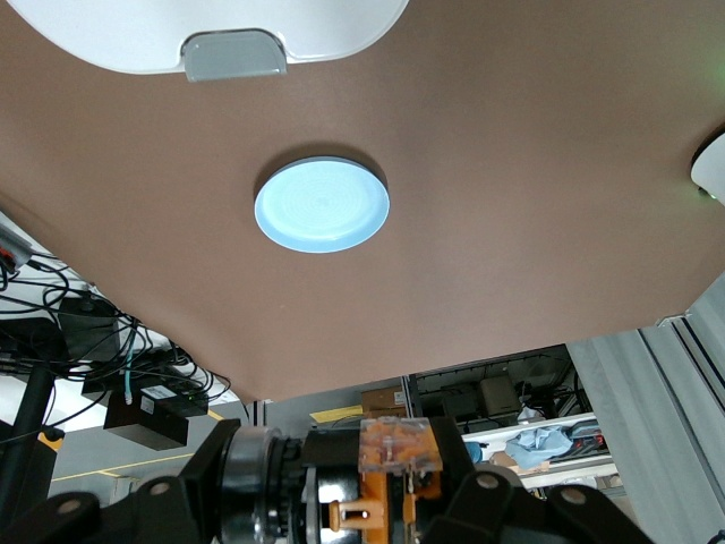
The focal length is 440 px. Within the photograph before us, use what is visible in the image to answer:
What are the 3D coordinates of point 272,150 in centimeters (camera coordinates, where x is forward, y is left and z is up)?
(52.7, 11.1, 14.9)

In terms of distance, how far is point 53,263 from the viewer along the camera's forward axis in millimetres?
660

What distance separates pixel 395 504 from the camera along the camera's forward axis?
0.382 feet

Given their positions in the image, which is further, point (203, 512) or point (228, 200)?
point (228, 200)

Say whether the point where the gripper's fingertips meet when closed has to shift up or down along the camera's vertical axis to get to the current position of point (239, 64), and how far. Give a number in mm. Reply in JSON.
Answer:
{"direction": "up", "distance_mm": 194}

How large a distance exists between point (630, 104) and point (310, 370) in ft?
2.79

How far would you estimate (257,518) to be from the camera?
4.55 inches

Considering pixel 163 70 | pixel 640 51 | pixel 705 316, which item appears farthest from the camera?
pixel 705 316

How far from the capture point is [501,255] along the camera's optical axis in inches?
30.77

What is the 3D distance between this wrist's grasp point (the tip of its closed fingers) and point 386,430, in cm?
3.2

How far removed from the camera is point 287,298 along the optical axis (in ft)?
2.64

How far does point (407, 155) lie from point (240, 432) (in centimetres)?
48.0

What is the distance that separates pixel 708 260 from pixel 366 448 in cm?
104.2

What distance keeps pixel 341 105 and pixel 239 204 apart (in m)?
0.20

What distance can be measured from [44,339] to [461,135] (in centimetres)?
81.1

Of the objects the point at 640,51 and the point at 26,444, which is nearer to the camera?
the point at 640,51

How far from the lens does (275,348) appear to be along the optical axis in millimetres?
965

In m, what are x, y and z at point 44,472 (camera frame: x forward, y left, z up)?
(0.926, 0.683, -0.423)

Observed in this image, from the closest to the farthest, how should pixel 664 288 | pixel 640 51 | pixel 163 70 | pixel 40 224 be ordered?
1. pixel 163 70
2. pixel 640 51
3. pixel 40 224
4. pixel 664 288

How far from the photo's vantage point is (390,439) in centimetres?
13.3

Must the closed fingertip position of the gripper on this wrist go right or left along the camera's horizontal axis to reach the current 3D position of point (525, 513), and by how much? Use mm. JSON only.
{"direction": "right", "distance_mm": 49}

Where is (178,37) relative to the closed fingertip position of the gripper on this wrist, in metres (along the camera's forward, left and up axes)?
(0.101, 0.103, 0.203)

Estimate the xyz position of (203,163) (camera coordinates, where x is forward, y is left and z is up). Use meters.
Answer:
(0.530, 0.196, 0.134)

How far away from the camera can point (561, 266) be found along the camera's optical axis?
83.8 cm

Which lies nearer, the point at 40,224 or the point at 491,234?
the point at 40,224

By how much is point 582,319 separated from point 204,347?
87.6 centimetres

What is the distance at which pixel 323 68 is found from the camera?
45.1 cm
